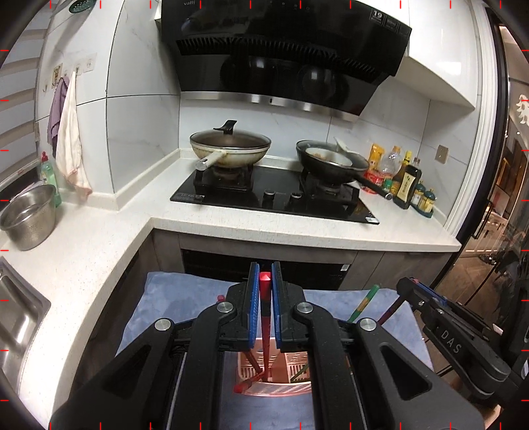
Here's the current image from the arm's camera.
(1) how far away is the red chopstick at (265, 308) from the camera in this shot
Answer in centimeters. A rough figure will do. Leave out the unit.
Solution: 11
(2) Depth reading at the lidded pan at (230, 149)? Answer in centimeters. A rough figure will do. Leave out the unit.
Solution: 64
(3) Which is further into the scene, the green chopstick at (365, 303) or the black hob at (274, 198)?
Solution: black hob
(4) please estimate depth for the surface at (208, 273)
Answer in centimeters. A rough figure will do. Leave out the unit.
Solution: 68
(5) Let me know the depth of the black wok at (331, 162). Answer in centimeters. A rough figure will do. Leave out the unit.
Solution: 68
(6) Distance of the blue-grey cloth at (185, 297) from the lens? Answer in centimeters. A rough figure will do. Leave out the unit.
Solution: 40
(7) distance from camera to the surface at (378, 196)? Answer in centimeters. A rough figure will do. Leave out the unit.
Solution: 94
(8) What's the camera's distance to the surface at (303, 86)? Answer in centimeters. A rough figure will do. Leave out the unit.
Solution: 76
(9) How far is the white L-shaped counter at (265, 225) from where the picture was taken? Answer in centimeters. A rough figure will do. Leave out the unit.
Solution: 59
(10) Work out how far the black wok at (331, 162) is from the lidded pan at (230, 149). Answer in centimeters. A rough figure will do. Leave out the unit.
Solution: 35
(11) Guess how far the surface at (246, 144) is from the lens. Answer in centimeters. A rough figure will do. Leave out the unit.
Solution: 70
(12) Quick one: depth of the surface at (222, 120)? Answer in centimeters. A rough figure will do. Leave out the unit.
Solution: 95
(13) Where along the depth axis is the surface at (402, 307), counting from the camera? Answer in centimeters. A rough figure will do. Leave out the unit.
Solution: 43
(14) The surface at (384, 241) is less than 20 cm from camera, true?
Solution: nope
